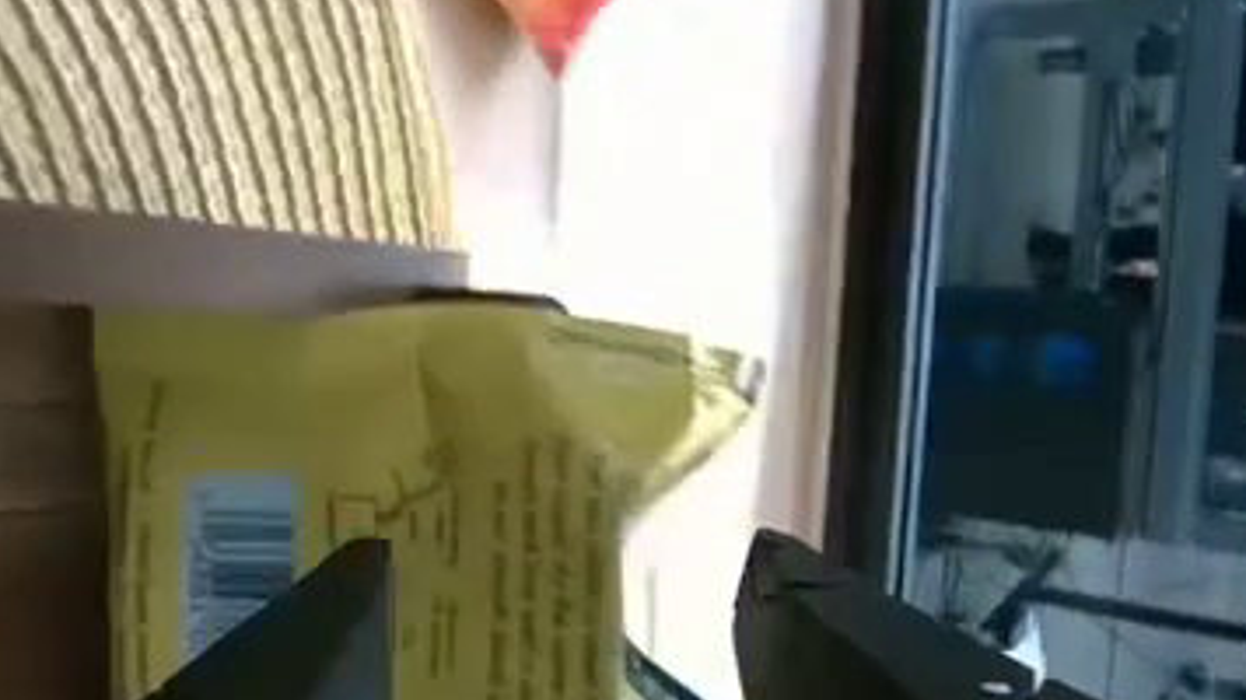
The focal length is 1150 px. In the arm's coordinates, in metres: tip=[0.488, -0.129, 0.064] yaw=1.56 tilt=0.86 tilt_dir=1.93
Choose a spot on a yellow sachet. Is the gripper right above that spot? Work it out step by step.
Yellow sachet: at (456, 624)
Spot straight below the gripper: (578, 598)
Gap right in the picture ≈ -0.006 m
Gap up in the picture ≈ -0.004 m
Picture right, in the arm's axes = (cos(yaw), sin(yaw)) = (cos(1.56), sin(1.56)) = (0.011, 1.000)
Picture up, in the arm's axes = (-sin(yaw), cos(yaw)) = (-1.000, 0.011)
Move = gap right × picture right + gap up × picture up = -0.006 × (0.011, 1.000) + (-0.004) × (-1.000, 0.011) = (0.004, -0.006) m
Goal = tip + move = (0.488, -0.129) + (0.004, -0.006) = (0.492, -0.135) m
Length of the move = √(0.004² + (-0.006)²) = 0.007 m
Lined up (within 0.02 m)? 0.007 < 0.02, so yes
